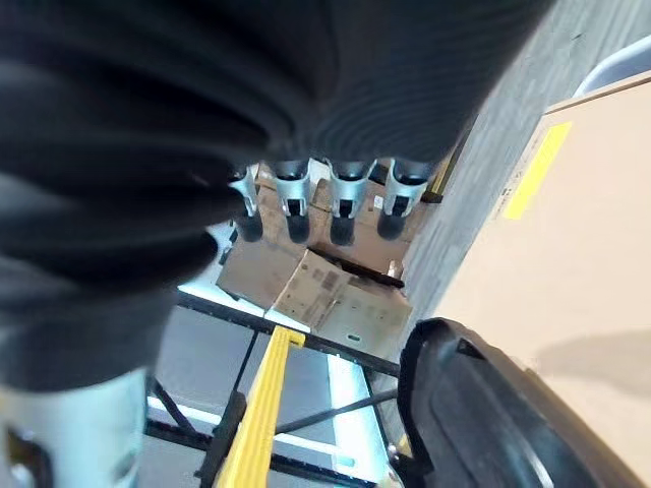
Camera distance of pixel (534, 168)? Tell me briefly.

Pixel (534, 168) is at a depth of 384 millimetres.

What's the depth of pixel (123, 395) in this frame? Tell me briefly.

The scene depth at pixel (123, 395) is 86 millimetres.

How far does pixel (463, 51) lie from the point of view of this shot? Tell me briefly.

Pixel (463, 51) is at a depth of 65 millimetres.

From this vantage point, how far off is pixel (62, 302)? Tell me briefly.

Pixel (62, 302) is at a depth of 55 millimetres.

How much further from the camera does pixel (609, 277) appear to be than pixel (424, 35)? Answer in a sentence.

Taking pixel (424, 35) as the reference, pixel (609, 277) is farther away by 187 millimetres.

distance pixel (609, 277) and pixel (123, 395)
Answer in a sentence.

A straight line from pixel (609, 277) to pixel (123, 395) would be 327 millimetres long.

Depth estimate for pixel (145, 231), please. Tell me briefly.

Pixel (145, 231) has a depth from the camera of 56 millimetres.

